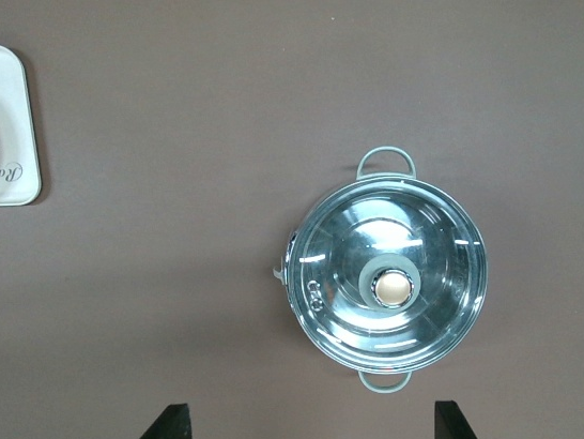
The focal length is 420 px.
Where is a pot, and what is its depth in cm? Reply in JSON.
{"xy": [382, 273], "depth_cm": 45.0}
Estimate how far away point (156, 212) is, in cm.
61.4
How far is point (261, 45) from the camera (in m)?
0.581
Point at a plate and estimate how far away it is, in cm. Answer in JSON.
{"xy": [18, 176], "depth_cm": 60.1}
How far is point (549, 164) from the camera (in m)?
0.607
